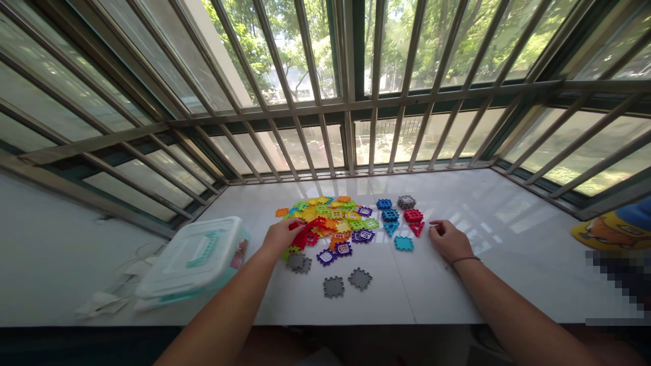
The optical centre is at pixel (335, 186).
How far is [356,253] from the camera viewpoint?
1.581ft

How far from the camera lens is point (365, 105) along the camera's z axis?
557 mm

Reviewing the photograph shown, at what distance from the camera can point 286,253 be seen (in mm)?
494

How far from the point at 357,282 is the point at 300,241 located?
0.232 m

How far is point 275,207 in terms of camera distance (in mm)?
914

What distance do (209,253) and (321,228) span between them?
320mm

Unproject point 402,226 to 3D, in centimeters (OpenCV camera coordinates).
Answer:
(23.0, 18.4, 54.2)

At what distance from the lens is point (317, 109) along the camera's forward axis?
55.9cm

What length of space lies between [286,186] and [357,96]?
0.648 meters

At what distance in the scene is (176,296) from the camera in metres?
0.334

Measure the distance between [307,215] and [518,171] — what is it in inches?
38.34

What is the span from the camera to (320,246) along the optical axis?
1.685 feet

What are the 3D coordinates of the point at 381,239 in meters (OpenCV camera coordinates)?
(0.175, 0.269, 0.597)

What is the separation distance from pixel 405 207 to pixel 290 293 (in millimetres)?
507

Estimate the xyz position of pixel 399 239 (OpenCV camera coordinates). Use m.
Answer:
(0.203, 0.227, 0.501)

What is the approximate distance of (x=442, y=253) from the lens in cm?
43.4

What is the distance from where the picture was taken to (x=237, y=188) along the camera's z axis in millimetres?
890
